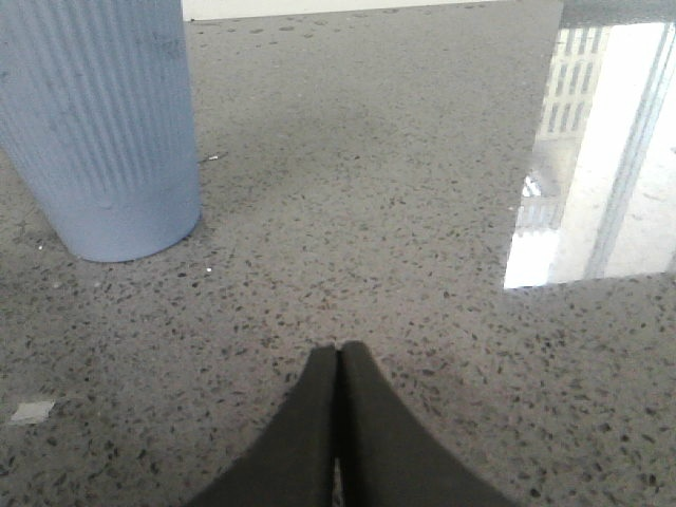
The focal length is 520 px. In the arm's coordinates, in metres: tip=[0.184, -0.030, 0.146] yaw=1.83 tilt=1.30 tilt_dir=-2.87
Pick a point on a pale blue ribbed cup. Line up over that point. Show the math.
Pale blue ribbed cup: pixel (100, 127)
Spot straight below the gripper: (353, 460)
Gap right in the image ≈ -0.073 m
Gap up in the image ≈ 0.080 m
Image right, in the arm's axes = (cos(yaw), sin(yaw)) = (cos(1.83), sin(1.83)) = (-0.256, 0.967)
Image up, in the arm's axes = (-sin(yaw), cos(yaw)) = (-0.967, -0.256)
Move = gap right * image right + gap up * image up = -0.073 * (-0.256, 0.967) + 0.080 * (-0.967, -0.256) = (-0.059, -0.091) m
New position = tip + move = (0.184, -0.030) + (-0.059, -0.091) = (0.125, -0.121) m
Distance to move = sqrt((-0.059)^2 + (-0.091)^2) = 0.108 m
Lined up before moving (within 0.02 m)? 0.108 >= 0.02, so no
